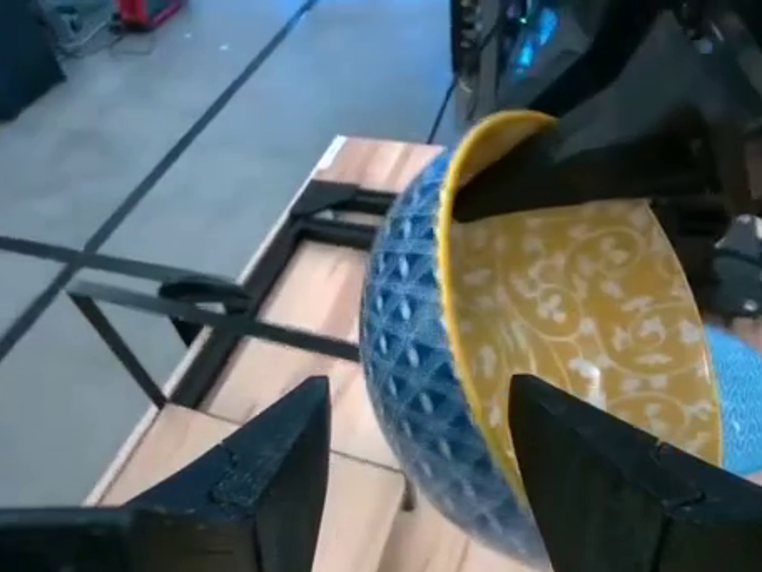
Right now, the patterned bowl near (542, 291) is 0.090 meters from the gripper tips.
